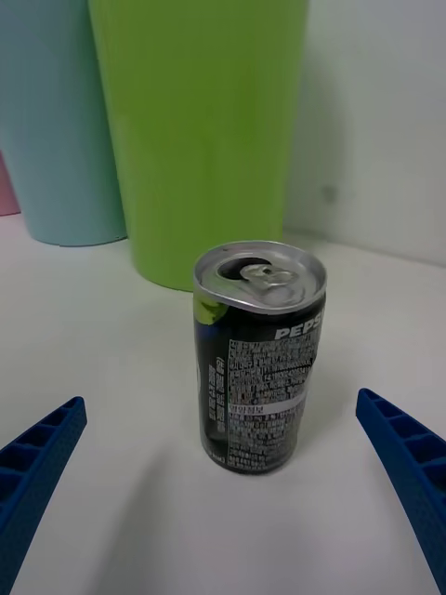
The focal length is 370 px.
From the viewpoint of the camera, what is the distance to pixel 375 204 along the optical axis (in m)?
0.363

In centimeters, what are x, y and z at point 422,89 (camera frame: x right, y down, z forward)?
(16.9, -17.6, 30.1)

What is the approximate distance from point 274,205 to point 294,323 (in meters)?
0.196

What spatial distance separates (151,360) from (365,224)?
0.264 m

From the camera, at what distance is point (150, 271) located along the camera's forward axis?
32.5 cm

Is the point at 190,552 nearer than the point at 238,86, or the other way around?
the point at 190,552

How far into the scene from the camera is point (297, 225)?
41.7 centimetres

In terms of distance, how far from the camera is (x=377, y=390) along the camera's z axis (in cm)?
22.6

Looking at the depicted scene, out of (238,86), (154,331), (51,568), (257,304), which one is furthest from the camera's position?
(154,331)

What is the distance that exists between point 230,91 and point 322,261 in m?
0.189

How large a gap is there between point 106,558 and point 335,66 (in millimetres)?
390

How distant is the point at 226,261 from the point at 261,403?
0.197 ft

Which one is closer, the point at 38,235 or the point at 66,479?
the point at 66,479

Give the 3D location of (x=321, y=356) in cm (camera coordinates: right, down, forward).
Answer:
(7.1, 3.9, 25.2)

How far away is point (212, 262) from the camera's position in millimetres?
151

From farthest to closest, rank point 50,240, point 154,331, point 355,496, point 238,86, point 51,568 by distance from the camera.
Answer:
point 50,240 > point 154,331 > point 238,86 > point 355,496 > point 51,568

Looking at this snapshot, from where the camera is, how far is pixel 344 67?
0.319 m

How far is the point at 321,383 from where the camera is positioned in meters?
0.231

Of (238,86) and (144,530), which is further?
(238,86)

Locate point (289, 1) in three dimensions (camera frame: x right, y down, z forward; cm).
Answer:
(4.3, -18.3, 22.1)

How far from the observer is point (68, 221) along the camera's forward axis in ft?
1.230

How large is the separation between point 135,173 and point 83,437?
7.47 inches

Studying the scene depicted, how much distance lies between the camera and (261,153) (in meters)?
0.266
